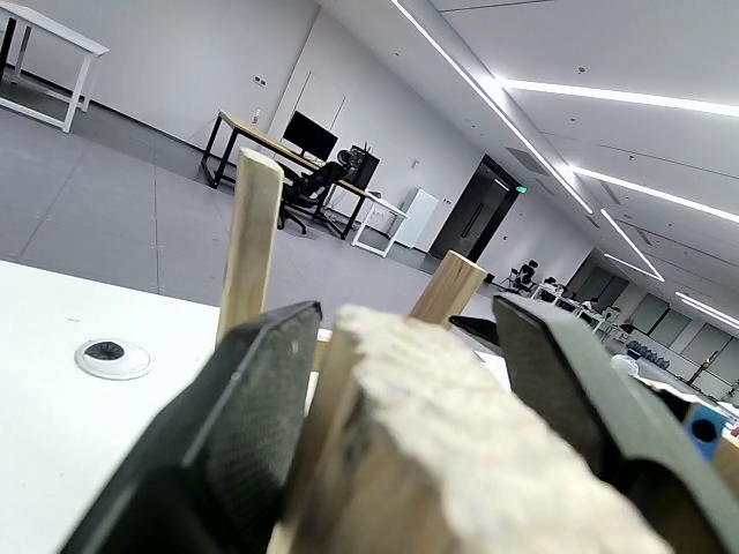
what is distance of the small round grommet near (112, 358) to the camera
Answer: Approx. 32.1 cm
In the actual world, the surface at (87, 330) is how far from the small round grommet near (112, 358)?
Answer: Approx. 4.1 cm
Give me the direct distance from the surface at (65, 477) to the surface at (241, 418).
Answer: Approx. 26.1 cm
Distance from camera: which is greater, the surface at (241, 418) or the surface at (65, 477)?
Answer: The surface at (65, 477)
How far into the scene is the surface at (261, 470), counting from the camera?
Answer: Approx. 6.6 cm
What depth does the camera see the surface at (416, 361) at?
Answer: Approx. 6.6 cm
